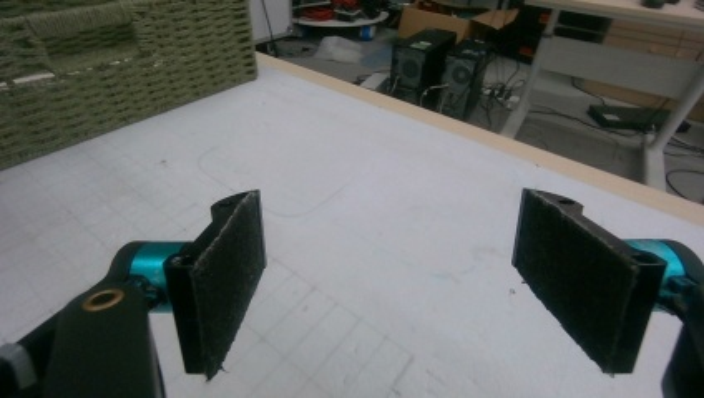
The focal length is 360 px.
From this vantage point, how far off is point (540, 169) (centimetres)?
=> Roughly 37.1 cm.
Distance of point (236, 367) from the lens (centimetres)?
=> Roughly 20.5 cm.
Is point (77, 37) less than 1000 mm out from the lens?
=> Yes.
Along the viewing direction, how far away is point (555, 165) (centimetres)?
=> Roughly 40.4 cm.
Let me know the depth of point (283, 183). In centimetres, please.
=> Roughly 33.6 cm.
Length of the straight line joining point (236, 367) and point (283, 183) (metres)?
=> Roughly 0.172 m.
